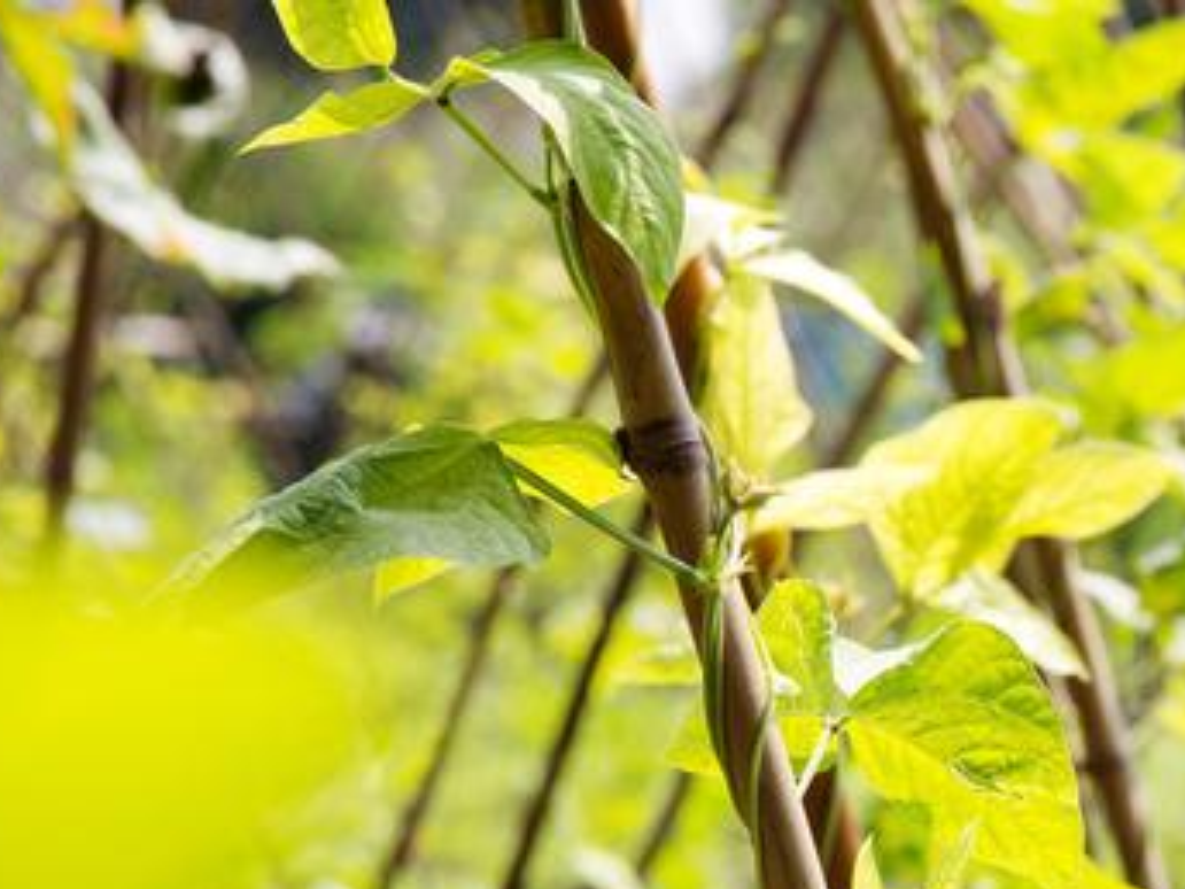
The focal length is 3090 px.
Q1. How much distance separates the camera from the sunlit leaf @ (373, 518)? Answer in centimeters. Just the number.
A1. 81.2

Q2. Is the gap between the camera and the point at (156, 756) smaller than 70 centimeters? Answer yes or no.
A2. yes

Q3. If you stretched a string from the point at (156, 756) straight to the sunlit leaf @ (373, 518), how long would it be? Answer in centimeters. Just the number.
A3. 27.0

